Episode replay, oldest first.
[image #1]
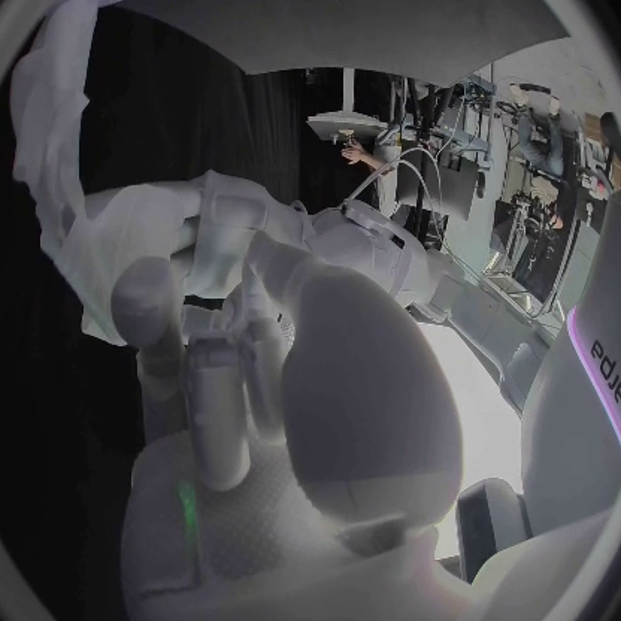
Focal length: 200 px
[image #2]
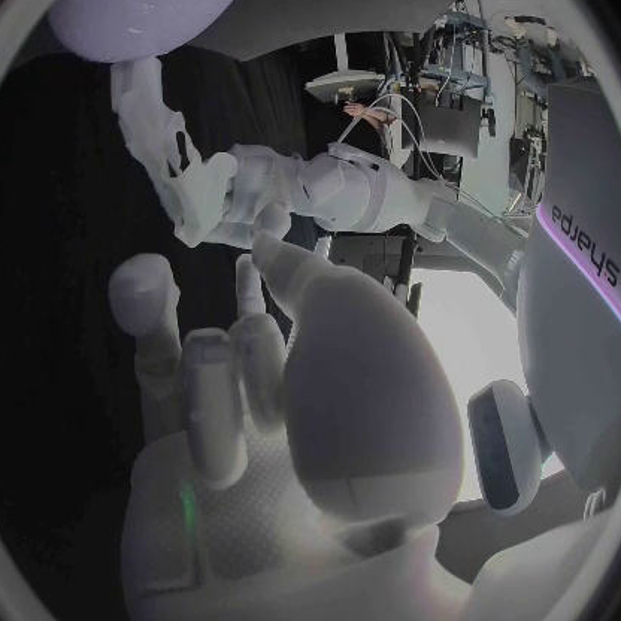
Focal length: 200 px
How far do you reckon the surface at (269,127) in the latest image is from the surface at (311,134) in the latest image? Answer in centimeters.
117.1 centimeters
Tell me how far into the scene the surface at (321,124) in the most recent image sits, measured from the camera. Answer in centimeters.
218.4 centimeters
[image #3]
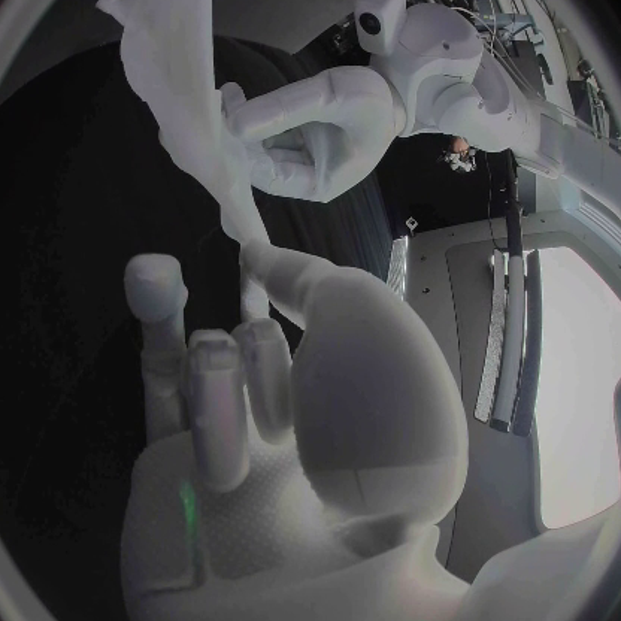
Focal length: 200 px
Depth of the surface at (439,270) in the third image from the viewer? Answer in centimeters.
192.7 centimeters
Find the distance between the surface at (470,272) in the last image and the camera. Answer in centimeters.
166.9 centimeters
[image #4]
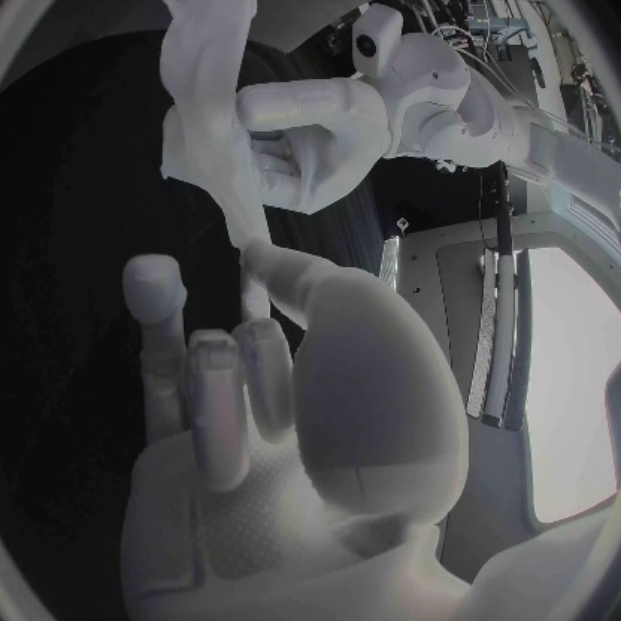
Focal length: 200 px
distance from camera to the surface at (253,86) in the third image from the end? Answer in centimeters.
108.0 centimeters
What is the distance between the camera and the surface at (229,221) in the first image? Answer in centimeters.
13.6 centimeters
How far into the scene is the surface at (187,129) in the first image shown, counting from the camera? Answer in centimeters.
60.0 centimeters
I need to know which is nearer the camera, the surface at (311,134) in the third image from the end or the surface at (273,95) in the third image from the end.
the surface at (273,95) in the third image from the end
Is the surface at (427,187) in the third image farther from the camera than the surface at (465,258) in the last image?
yes
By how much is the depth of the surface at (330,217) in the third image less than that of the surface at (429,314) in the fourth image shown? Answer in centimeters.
39.9 centimeters
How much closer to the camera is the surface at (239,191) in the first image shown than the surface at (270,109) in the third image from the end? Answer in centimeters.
122.4 centimeters
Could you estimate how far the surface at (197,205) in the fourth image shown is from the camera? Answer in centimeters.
54.3 centimeters
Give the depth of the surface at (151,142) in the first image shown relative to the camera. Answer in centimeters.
45.4 centimeters
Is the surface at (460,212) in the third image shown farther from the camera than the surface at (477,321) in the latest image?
yes
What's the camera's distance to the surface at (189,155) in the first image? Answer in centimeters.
66.0 centimeters
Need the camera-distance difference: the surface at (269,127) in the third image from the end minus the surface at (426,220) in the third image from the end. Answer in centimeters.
97.4 centimeters
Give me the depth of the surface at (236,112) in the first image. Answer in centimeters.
92.0 centimeters
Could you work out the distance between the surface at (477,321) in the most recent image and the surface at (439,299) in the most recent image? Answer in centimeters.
41.6 centimeters
